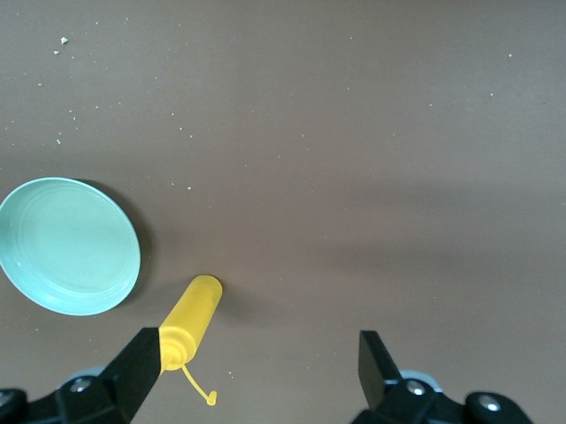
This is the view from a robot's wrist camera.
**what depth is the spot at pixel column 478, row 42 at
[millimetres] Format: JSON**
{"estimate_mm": 392}

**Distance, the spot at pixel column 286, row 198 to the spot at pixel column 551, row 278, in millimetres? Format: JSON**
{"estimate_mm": 380}

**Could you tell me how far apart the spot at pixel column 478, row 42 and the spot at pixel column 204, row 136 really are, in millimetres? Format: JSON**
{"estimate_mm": 342}

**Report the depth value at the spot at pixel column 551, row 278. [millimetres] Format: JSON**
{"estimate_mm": 464}

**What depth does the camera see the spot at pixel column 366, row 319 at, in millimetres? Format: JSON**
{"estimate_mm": 491}

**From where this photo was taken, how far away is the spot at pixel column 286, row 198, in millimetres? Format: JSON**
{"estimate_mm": 448}

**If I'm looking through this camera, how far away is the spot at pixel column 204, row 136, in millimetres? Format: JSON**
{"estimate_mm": 432}

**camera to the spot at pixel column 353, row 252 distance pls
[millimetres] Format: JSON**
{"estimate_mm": 463}

